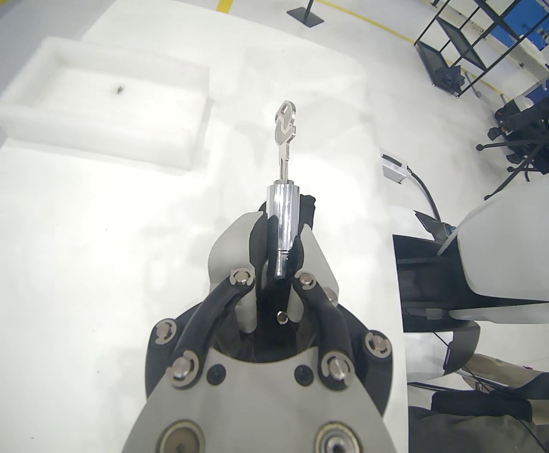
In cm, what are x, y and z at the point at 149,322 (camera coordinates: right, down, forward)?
(-12.5, 10.1, 22.0)

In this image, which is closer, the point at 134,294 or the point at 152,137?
the point at 134,294

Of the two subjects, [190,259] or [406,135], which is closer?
[190,259]

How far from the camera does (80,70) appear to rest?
11.33 inches

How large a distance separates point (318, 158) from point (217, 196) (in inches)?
7.61

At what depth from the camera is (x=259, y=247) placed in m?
0.105

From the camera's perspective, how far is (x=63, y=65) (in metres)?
0.278

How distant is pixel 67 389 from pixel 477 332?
108.4 cm

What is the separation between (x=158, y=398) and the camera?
0.050 m

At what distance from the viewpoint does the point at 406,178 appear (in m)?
1.335

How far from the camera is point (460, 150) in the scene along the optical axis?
5.388 feet

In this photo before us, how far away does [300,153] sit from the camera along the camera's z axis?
1.164 feet

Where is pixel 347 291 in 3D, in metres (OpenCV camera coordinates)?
(0.120, 0.087, 0.288)

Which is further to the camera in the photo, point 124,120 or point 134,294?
point 124,120

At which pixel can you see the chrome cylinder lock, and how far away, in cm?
[279,197], 11.5 cm

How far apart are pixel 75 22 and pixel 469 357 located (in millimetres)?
2623

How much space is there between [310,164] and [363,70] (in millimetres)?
368

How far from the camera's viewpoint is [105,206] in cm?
24.9
